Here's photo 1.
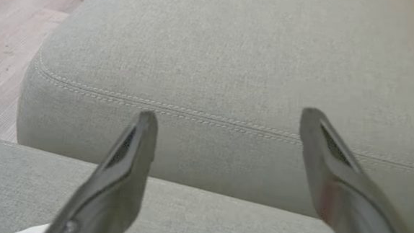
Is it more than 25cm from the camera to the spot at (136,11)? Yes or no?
yes
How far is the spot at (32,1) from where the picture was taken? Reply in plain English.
Close to 112.3cm.
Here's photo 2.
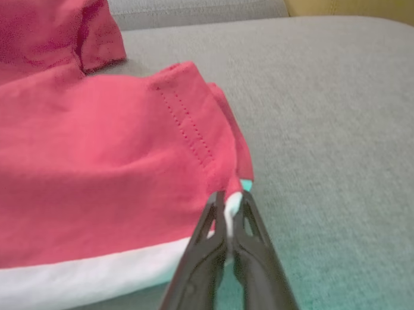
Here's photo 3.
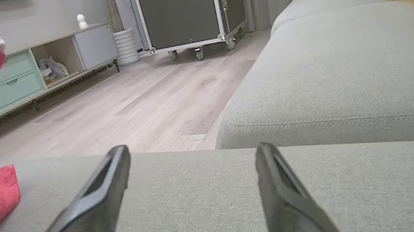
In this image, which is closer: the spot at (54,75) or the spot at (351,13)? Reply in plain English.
The closer one is the spot at (351,13).
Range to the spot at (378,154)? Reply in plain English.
Its depth is about 34.2cm.
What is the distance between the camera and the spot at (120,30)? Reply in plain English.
329.6cm or so.
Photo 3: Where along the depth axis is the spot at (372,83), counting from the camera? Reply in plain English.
Maybe 55.6cm.
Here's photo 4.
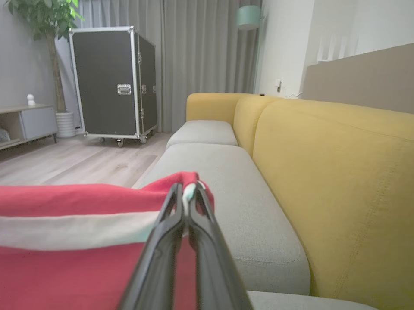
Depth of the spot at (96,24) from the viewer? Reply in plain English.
It's roughly 313.3cm from the lens.
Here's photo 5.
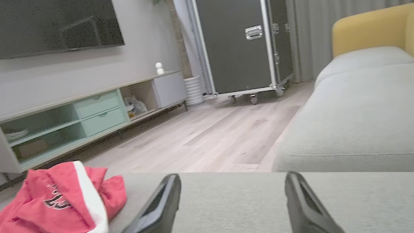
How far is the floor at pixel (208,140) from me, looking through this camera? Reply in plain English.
Maybe 193.7cm.
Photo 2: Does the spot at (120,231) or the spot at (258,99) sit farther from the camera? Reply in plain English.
The spot at (258,99), I'd say.
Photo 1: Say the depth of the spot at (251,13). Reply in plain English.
47.0cm, roughly.
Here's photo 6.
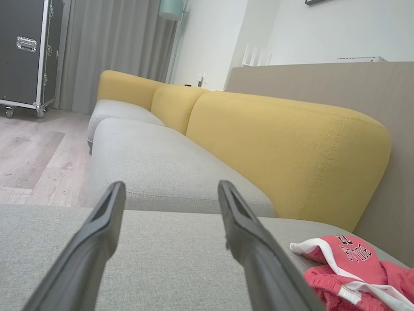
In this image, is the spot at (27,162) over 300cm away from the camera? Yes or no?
no
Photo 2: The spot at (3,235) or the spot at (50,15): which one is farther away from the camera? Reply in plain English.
The farther one is the spot at (50,15).
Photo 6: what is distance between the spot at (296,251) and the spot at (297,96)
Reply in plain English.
Close to 105.6cm.
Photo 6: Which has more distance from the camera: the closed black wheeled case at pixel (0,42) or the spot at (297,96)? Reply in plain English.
The closed black wheeled case at pixel (0,42).
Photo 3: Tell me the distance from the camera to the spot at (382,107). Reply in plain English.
Maybe 50.9cm.
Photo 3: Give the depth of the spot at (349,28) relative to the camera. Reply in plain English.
Roughly 93.3cm.
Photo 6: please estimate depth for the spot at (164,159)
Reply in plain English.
That's 79.8cm.
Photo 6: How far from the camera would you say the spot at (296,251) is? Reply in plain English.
41.8cm.
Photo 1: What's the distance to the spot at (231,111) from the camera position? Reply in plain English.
The spot at (231,111) sits about 38.3cm away.
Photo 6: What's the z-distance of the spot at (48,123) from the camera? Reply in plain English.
I'd say 215.5cm.
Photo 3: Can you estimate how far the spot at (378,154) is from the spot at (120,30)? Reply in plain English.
Around 329.2cm.
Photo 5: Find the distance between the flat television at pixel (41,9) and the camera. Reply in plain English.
The camera is 223.5cm from the flat television at pixel (41,9).
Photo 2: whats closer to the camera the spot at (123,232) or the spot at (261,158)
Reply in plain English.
Looks like the spot at (123,232).
